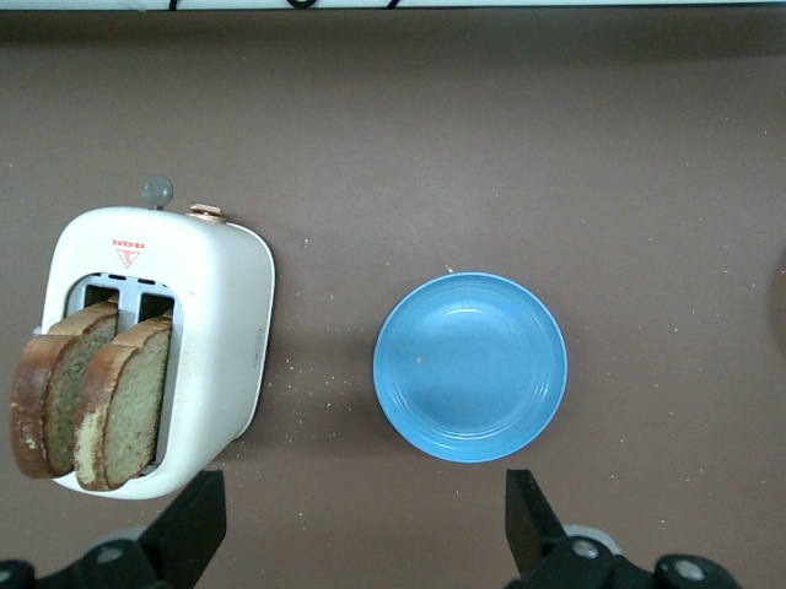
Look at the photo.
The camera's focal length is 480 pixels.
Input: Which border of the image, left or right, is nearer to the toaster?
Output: left
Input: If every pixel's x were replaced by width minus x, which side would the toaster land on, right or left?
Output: right
